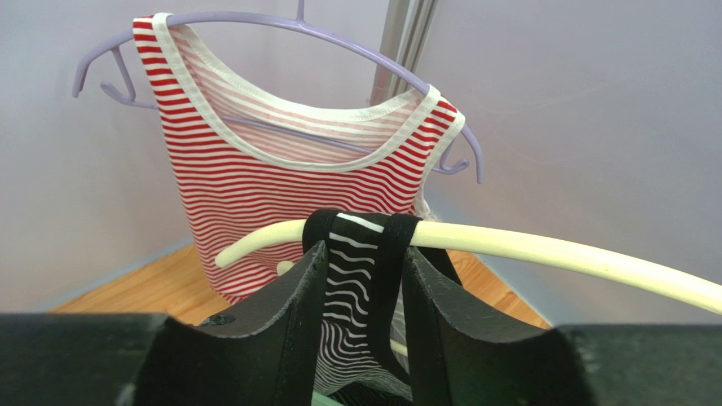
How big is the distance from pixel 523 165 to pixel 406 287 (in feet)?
2.02

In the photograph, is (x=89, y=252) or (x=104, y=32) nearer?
(x=104, y=32)

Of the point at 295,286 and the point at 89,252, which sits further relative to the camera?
the point at 89,252

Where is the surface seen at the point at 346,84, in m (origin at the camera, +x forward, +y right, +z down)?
(0.698, -0.037, -0.233)

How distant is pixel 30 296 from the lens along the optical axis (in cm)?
52.7

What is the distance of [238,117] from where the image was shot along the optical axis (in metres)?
0.37

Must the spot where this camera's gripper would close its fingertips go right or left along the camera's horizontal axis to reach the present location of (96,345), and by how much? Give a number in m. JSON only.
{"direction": "left", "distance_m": 0.023}

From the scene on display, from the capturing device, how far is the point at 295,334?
3.31 inches

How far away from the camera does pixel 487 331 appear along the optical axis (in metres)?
0.07

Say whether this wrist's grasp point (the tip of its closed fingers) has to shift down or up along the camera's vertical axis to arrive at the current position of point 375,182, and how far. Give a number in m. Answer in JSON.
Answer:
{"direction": "up", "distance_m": 0.044}

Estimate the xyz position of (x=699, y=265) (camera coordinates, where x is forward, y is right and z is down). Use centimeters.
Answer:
(52.3, 48.2, 8.5)

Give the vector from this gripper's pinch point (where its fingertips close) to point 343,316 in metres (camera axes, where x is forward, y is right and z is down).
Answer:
(0.020, -0.010, 0.032)

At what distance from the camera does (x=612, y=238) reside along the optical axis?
59.9cm

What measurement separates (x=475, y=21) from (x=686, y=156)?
378 millimetres

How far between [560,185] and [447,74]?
0.30 meters

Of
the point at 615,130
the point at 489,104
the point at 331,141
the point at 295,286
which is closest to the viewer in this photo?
the point at 295,286

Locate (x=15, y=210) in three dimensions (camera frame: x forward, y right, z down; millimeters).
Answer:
(437, -423, 5)

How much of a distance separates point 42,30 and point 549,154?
27.08 inches

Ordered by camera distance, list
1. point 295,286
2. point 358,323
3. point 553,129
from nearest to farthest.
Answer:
point 295,286 < point 358,323 < point 553,129

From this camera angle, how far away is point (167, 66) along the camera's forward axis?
31.6 cm

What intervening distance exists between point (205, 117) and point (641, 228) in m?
0.63

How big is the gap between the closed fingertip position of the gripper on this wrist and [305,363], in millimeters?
59

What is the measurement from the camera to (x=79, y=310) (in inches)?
22.12

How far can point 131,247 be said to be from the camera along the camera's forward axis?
59.6 cm

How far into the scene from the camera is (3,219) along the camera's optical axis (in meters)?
0.43

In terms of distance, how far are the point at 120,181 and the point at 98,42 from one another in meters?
0.20

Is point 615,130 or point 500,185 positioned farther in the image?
point 500,185
